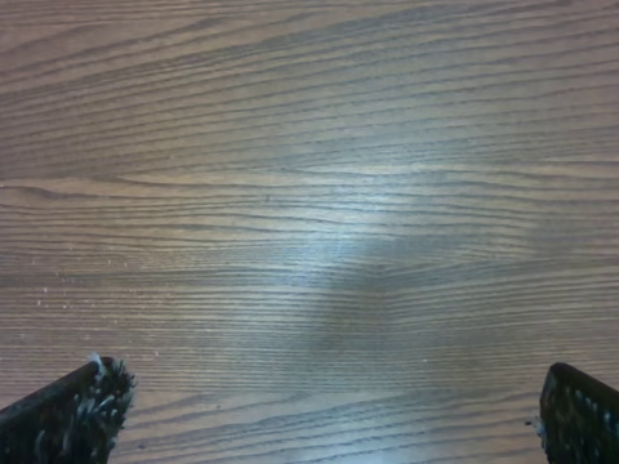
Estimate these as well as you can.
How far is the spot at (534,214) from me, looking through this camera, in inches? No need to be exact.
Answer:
Around 11 inches
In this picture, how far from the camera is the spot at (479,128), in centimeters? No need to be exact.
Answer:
Around 29 centimeters
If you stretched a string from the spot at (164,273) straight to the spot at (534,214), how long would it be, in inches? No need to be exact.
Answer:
Around 11 inches
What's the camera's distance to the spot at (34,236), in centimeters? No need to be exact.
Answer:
Around 33 centimeters
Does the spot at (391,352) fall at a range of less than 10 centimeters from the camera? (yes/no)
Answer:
No
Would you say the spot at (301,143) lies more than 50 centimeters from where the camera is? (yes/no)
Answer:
No
